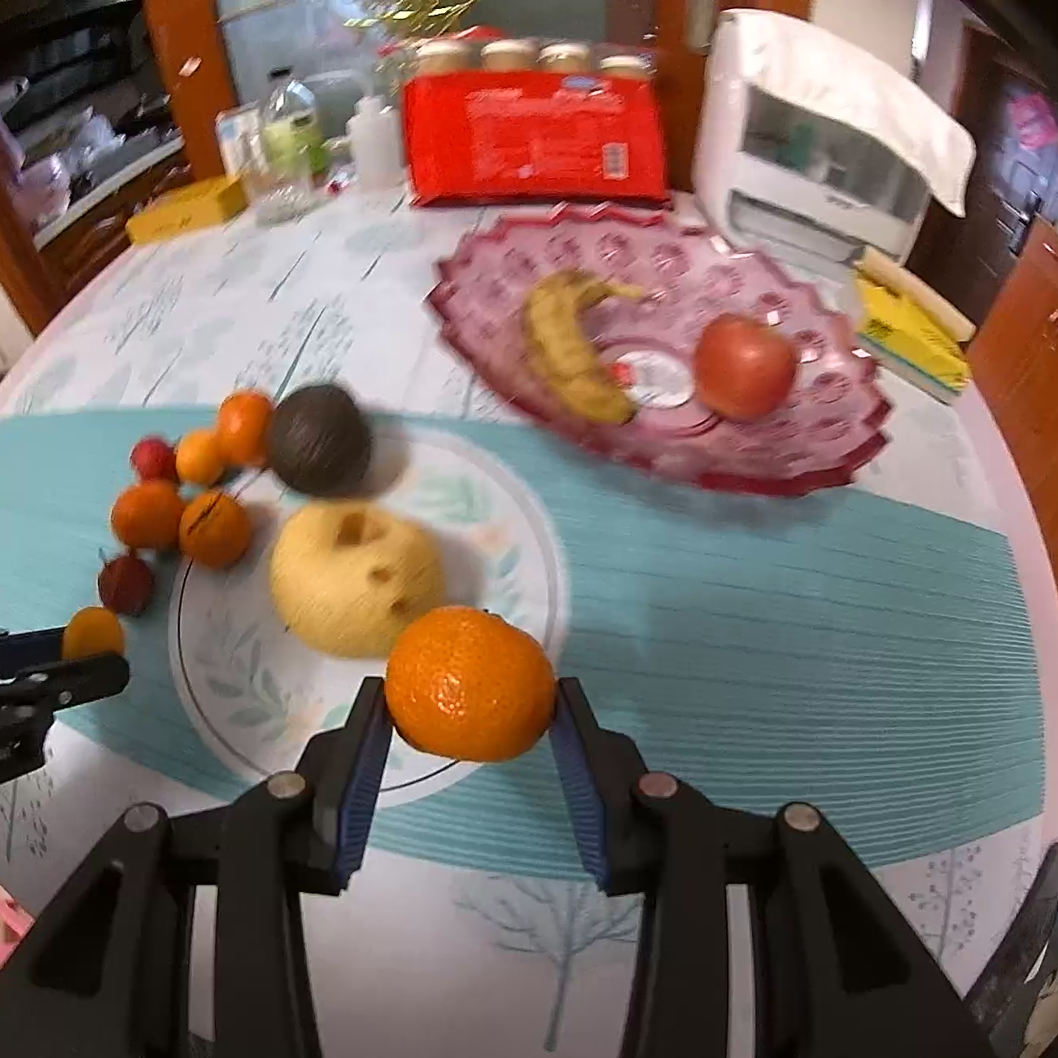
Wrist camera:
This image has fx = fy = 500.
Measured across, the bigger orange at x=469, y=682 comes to 1.5 inches.
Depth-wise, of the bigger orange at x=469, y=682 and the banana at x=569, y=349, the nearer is the bigger orange.
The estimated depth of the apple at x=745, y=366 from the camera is 9.0 inches.
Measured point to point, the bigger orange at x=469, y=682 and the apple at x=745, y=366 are 9.4 inches apart.
